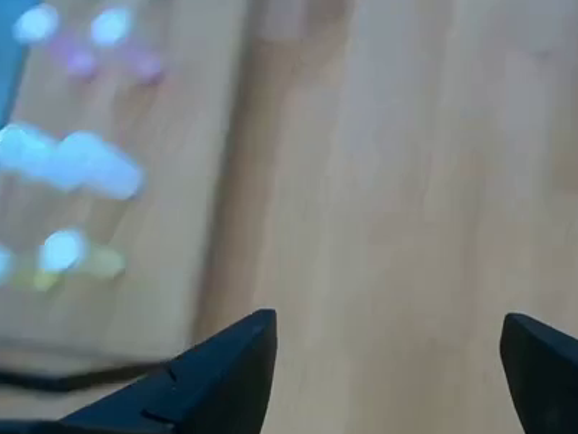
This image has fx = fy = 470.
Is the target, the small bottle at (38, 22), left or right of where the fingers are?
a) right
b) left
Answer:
b
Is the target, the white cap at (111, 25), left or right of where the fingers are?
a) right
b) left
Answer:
b
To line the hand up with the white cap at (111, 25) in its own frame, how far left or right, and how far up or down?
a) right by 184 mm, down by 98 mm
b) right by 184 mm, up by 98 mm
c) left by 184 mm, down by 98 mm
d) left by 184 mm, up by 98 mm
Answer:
d
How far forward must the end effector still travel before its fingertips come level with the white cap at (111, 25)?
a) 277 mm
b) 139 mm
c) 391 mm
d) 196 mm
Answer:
a
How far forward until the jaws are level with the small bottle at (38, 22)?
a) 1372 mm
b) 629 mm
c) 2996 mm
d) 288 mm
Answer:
d
